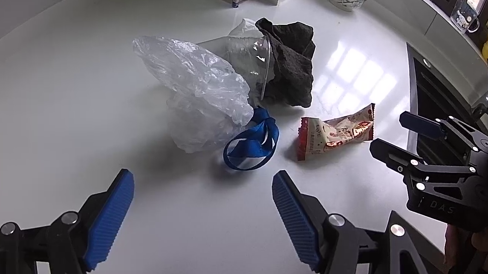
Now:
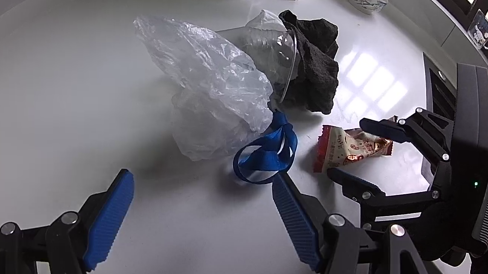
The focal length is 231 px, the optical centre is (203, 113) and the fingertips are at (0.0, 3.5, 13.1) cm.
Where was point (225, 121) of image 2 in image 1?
[211, 117]
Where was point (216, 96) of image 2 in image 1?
[200, 95]
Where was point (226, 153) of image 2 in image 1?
[216, 145]
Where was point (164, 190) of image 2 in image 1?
[162, 184]
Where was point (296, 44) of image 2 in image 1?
[270, 48]
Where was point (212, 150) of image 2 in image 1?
[203, 142]
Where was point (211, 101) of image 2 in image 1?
[198, 100]
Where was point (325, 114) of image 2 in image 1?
[305, 107]
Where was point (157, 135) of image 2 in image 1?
[155, 135]
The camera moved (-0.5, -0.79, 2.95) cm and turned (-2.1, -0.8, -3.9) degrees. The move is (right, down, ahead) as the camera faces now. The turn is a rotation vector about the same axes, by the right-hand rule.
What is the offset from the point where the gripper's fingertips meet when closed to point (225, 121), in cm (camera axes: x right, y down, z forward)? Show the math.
Match in image 1: (211, 117)
Lens distortion: small
With the camera's turn undone = (211, 117) rotated by (2.1, 0.8, 3.9) degrees = (214, 109)
Parallax in y = 109 - 121 = -12 px
Pixels from centre = 109 - 113 = -4 px
Depth = (focal length * move down - pixels from centre * move ahead) / parallax = (231 * (-0.79) - (-4) * 2.95) / (-12) = (-182.49 - (-11.8)) / (-12) = -170.69 / (-12) = 14.2 cm
Right of the camera = (x - centre x) * depth / focal length = (225 - 203) * 14.2 / 231 = 1.4 cm
Down from the camera = (y - centre y) * depth / focal length = (121 - 113) * 14.2 / 231 = 0.5 cm
Offset = (right, down, depth) - fingertips = (1.4, 0.5, 14.2) - (0.0, 3.5, 13.1) = (1.4, -3.0, 1.1) cm
Between the fingers? no
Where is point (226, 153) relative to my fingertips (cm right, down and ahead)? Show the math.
Match in image 1: (216, 145)
Lens distortion: small
With the camera's turn undone = (216, 145) rotated by (2.1, 0.8, 3.9) degrees = (217, 137)
Parallax in y = 137 - 153 = -16 px
Pixels from centre = 137 - 113 = 24 px
Depth = (focal length * move down - pixels from centre * move ahead) / parallax = (231 * (-0.79) - 24 * 2.95) / (-16) = (-182.49 - 70.8) / (-16) = -253.29 / (-16) = 15.8 cm
Right of the camera = (x - centre x) * depth / focal length = (226 - 203) * 15.8 / 231 = 1.6 cm
Down from the camera = (y - centre y) * depth / focal length = (153 - 113) * 15.8 / 231 = 2.7 cm
Offset = (right, down, depth) - fingertips = (1.6, 2.7, 15.8) - (0.0, 3.5, 13.1) = (1.6, -0.8, 2.7) cm
Between the fingers? no
